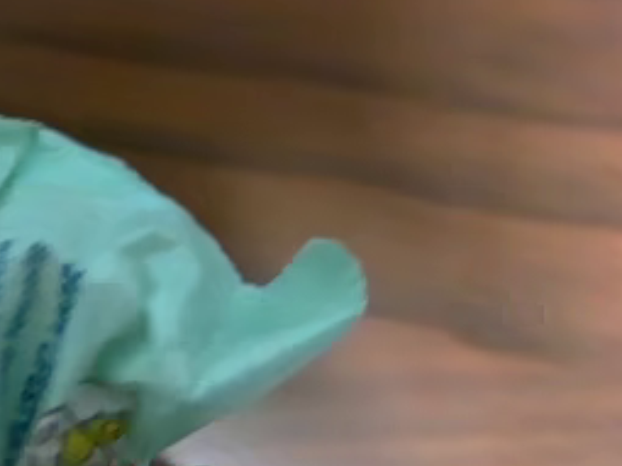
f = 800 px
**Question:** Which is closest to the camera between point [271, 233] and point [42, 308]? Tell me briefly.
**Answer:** Between point [271, 233] and point [42, 308], the lens is nearest to point [42, 308].

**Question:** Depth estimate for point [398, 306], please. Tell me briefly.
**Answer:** Point [398, 306] appears at a camera distance of 116 mm.

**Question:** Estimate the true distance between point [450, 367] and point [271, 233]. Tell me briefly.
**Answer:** The segment joining point [450, 367] and point [271, 233] has a length of 34 mm.

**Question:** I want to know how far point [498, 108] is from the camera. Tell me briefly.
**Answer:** Point [498, 108] sits 114 mm from the camera.

